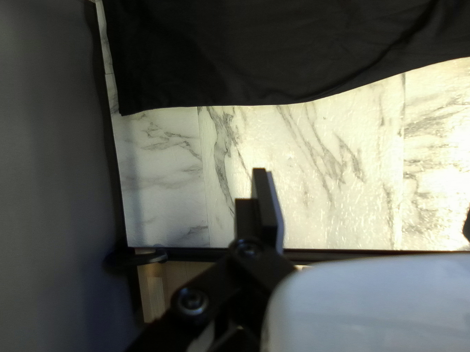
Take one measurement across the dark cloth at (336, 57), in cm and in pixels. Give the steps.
Physical size ≈ 51.2 cm
Opposite edges: (112, 57), (460, 57)
Apparent size = 460 − 112 = 348 px
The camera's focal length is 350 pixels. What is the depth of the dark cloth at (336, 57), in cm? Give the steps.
Distance from the camera = focal length × physical size ÷ apparent size = 350 × 51.2 ÷ 348 = 51.5 cm
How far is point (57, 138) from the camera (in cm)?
51.8
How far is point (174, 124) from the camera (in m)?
0.583
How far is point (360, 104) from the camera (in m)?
0.513
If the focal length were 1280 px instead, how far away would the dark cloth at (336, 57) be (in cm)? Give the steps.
Distance from the camera = focal length × physical size ÷ apparent size = 1280 × 51.2 ÷ 348 = 188.3 cm
